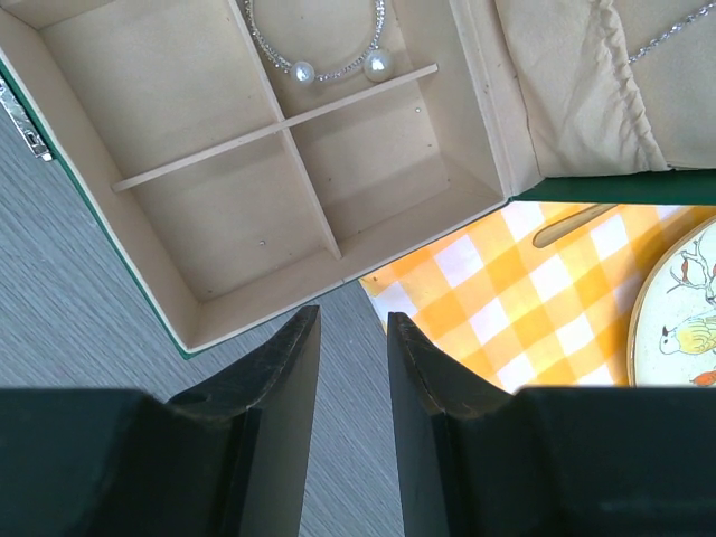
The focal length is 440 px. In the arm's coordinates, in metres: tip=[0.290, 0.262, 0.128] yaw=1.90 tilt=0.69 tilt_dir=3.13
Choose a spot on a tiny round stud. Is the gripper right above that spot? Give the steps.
Tiny round stud: pixel (378, 66)
Going straight down, the gripper lands at: (320, 279)
Offset right in the picture ~ 0.036 m
Offset up in the picture ~ 0.101 m
Picture right, in the arm's axes = (cos(yaw), sin(yaw)) = (cos(1.90), sin(1.90)) = (-0.323, 0.946)
Picture up, in the arm's axes = (-sin(yaw), cos(yaw)) = (-0.946, -0.323)
Move = offset right * picture right + offset up * picture up = 0.036 * (-0.323, 0.946) + 0.101 * (-0.946, -0.323) = (-0.107, 0.001) m
Goal = tip + move = (0.290, 0.262) + (-0.107, 0.001) = (0.183, 0.263) m
Distance to move = sqrt((-0.107)**2 + 0.001**2) = 0.107 m
Lined up (within 0.02 m)? 0.107 >= 0.02, so no
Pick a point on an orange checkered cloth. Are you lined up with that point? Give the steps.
Orange checkered cloth: pixel (526, 313)
Going straight down, the gripper lands at: (320, 279)
Offset right in the picture ~ 0.150 m
Offset up in the picture ~ -0.046 m
Picture right, in the arm's axes = (cos(yaw), sin(yaw)) = (cos(1.90), sin(1.90)) = (-0.323, 0.946)
Picture up, in the arm's axes = (-sin(yaw), cos(yaw)) = (-0.946, -0.323)
Move = offset right * picture right + offset up * picture up = 0.150 * (-0.323, 0.946) + (-0.046) * (-0.946, -0.323) = (-0.005, 0.157) m
Goal = tip + move = (0.290, 0.262) + (-0.005, 0.157) = (0.285, 0.419) m
Distance to move = sqrt((-0.005)**2 + 0.157**2) = 0.157 m
Lined up (within 0.02 m)? 0.157 >= 0.02, so no
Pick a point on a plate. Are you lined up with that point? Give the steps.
Plate: pixel (672, 330)
Going straight down, the gripper lands at: (320, 279)
Offset right in the picture ~ 0.278 m
Offset up in the picture ~ -0.068 m
Picture right, in the arm's axes = (cos(yaw), sin(yaw)) = (cos(1.90), sin(1.90)) = (-0.323, 0.946)
Picture up, in the arm's axes = (-sin(yaw), cos(yaw)) = (-0.946, -0.323)
Move = offset right * picture right + offset up * picture up = 0.278 * (-0.323, 0.946) + (-0.068) * (-0.946, -0.323) = (-0.025, 0.285) m
Goal = tip + move = (0.290, 0.262) + (-0.025, 0.285) = (0.265, 0.547) m
Distance to move = sqrt((-0.025)**2 + 0.285**2) = 0.286 m
Lined up (within 0.02 m)? 0.286 >= 0.02, so no
